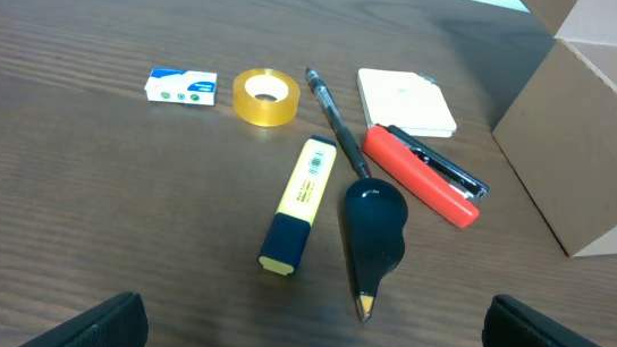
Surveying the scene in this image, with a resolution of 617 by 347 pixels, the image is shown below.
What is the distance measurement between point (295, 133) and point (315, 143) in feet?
0.11

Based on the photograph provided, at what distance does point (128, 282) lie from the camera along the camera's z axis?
205 millimetres

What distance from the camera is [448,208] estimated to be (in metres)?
0.27

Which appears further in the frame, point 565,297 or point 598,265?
point 598,265

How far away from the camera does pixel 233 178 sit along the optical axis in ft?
0.87

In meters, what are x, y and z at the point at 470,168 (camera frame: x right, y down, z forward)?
(0.139, -0.004, 0.316)

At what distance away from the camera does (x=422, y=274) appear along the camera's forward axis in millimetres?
240

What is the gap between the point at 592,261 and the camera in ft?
0.89

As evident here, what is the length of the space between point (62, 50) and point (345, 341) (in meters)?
0.33

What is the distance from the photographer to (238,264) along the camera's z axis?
0.22m

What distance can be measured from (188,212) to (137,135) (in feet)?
0.26

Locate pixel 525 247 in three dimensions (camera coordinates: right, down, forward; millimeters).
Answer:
(162, 55, 270)

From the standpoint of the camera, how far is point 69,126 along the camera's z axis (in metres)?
0.27

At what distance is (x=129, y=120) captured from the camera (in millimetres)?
283

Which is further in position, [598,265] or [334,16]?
[334,16]

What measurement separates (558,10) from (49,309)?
1.313 feet

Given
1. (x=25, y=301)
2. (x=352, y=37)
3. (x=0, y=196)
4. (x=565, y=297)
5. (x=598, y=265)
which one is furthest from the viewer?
(x=352, y=37)

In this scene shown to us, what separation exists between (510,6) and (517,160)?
0.37 metres

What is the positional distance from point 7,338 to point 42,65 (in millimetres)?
225

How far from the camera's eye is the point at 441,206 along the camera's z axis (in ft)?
0.88

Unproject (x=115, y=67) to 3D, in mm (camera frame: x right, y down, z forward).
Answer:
(-167, -91, 320)

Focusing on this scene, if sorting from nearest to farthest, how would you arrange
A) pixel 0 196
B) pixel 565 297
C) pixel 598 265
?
pixel 0 196
pixel 565 297
pixel 598 265

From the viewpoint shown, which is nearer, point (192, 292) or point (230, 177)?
point (192, 292)
